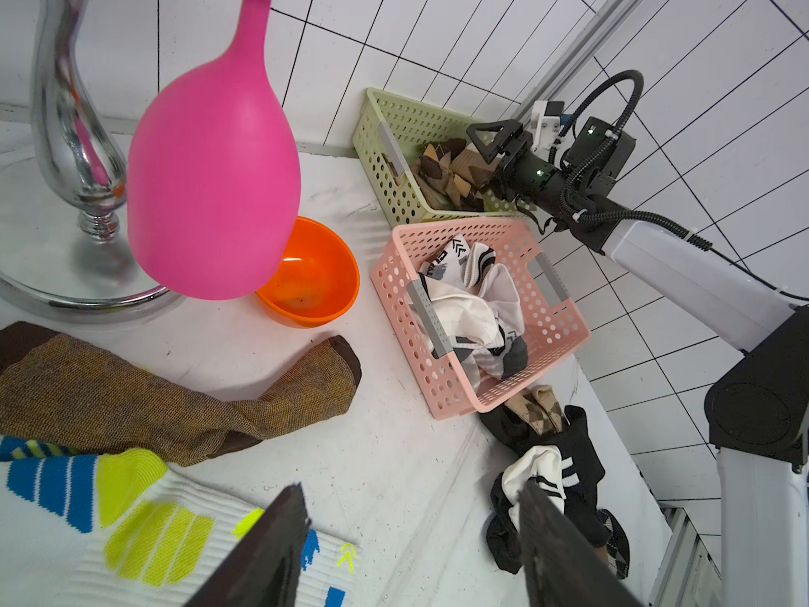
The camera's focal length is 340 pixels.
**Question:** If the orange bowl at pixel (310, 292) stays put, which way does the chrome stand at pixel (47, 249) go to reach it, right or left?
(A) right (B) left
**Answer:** (A) right

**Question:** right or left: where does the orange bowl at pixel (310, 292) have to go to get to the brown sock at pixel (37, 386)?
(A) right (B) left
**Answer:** (B) left

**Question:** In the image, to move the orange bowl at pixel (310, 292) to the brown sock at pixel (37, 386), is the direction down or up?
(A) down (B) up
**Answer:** (A) down

